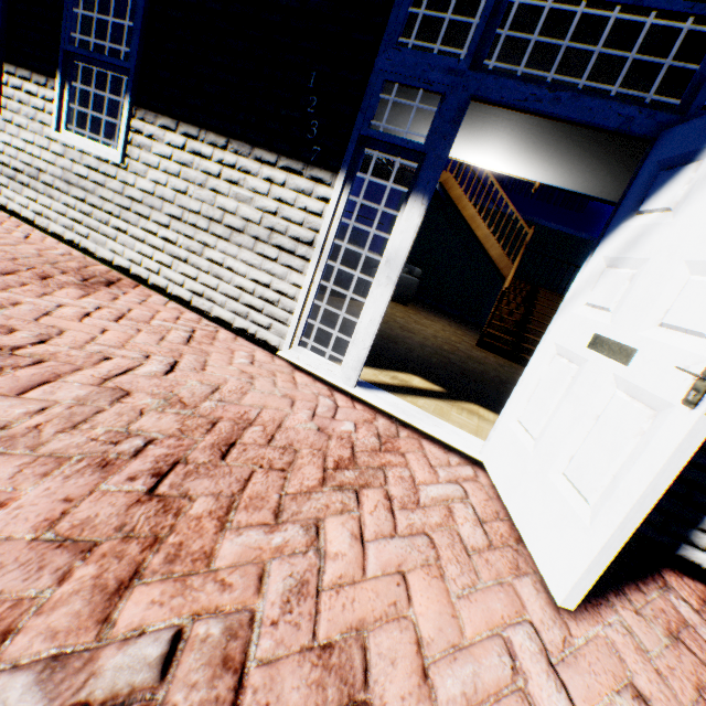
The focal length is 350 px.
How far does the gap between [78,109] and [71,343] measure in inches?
127

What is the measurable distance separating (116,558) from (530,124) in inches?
230

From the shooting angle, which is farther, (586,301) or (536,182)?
(536,182)

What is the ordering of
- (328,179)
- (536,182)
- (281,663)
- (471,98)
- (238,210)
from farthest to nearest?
1. (536,182)
2. (238,210)
3. (328,179)
4. (471,98)
5. (281,663)

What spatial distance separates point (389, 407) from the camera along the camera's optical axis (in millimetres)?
2807

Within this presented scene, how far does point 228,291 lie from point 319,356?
1043 millimetres

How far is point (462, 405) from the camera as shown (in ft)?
11.5

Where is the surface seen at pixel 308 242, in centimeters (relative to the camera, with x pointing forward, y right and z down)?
(286, -36, -90)

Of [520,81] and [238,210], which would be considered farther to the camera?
[238,210]

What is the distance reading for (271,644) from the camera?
106cm

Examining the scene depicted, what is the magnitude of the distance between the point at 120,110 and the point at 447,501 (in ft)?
15.7

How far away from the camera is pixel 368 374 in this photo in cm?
337

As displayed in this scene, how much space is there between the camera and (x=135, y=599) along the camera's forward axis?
104 cm

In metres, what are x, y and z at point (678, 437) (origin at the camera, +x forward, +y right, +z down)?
(1.27, 1.18, 0.30)

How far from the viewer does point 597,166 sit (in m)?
4.98

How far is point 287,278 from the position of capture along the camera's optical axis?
9.77ft

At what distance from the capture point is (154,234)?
3426mm

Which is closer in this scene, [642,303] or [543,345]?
[642,303]

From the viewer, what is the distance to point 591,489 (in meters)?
1.55

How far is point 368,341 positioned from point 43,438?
1977 mm

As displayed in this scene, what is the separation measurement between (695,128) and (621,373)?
1.26 metres

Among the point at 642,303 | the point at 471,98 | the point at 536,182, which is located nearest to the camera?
the point at 642,303

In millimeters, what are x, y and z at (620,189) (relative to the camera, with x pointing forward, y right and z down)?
(5445, 4127, -2527)
